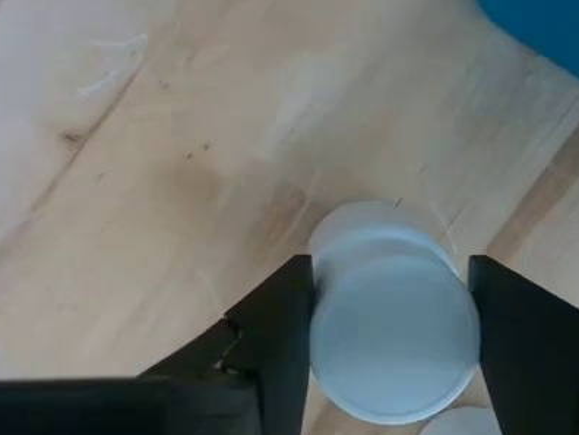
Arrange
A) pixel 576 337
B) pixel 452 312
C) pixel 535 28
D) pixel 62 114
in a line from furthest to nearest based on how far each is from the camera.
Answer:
pixel 62 114
pixel 535 28
pixel 452 312
pixel 576 337

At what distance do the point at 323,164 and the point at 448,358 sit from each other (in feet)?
0.284

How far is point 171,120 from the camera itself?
0.166 m

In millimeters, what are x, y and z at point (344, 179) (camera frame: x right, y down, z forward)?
(19, -13, 164)

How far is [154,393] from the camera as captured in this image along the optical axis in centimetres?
3.6

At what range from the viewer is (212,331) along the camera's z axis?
0.071 meters

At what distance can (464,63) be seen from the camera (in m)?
0.156

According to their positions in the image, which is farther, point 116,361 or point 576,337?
point 116,361

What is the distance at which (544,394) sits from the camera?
0.071 metres

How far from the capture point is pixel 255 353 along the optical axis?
6.4cm

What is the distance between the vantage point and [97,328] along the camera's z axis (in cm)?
17.8

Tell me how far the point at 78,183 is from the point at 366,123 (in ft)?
0.326

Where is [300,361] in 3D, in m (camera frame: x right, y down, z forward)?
(0.002, 0.025, 0.084)

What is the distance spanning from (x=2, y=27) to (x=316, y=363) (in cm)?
15.0

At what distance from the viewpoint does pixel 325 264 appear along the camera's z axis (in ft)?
0.350

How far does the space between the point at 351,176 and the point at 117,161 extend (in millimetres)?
79

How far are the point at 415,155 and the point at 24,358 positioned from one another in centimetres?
15.4

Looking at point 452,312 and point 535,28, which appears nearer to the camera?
point 452,312

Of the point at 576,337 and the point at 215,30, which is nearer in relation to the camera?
the point at 576,337

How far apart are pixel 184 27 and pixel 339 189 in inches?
2.93

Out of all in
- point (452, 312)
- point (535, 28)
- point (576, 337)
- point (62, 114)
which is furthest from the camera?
point (62, 114)

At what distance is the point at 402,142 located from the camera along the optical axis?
16.1cm

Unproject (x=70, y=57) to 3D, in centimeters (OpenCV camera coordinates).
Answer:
(-7.1, -5.2, 16.5)
